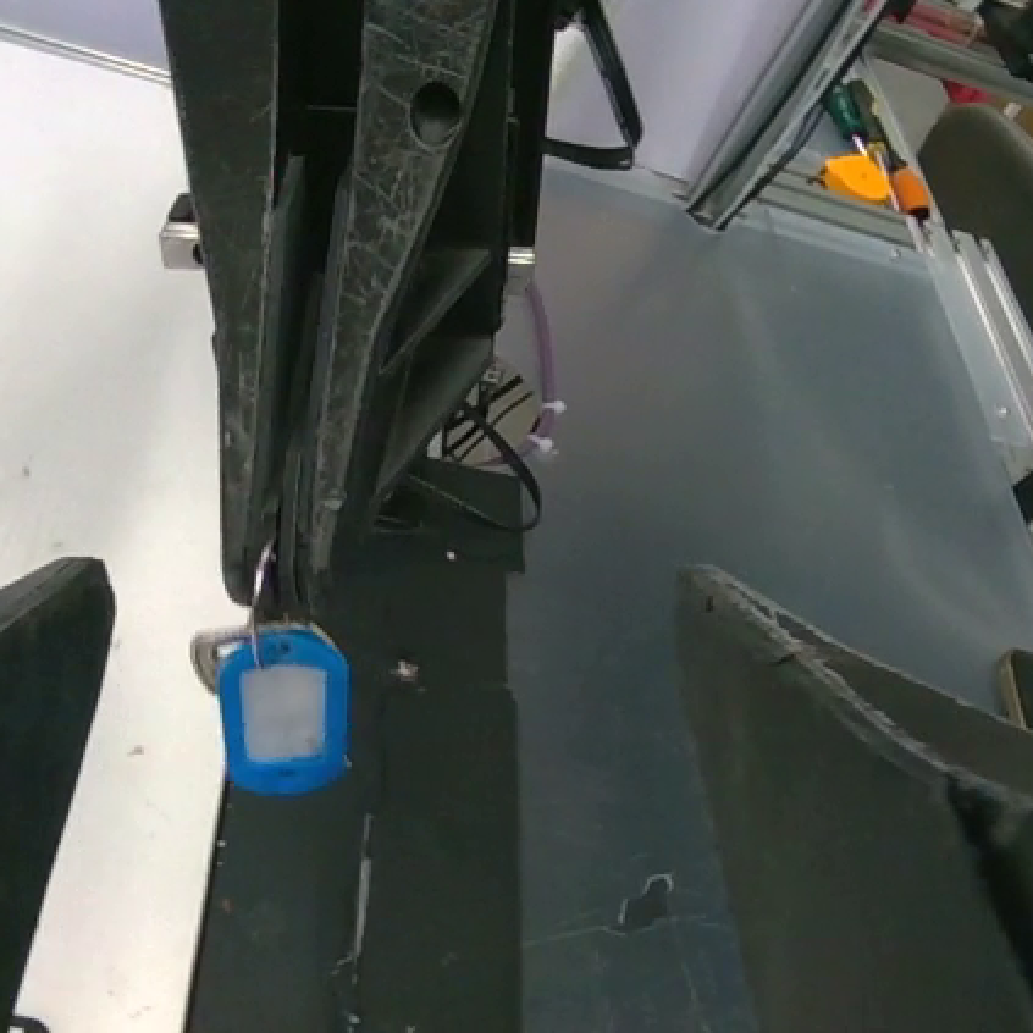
Looking at the blue plastic tag, how wide is it? [millimetres] Return JSON.

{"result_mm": 20}

What's the range from the camera to the blue plastic tag? [millimetres] Return JSON.

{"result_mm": 168}

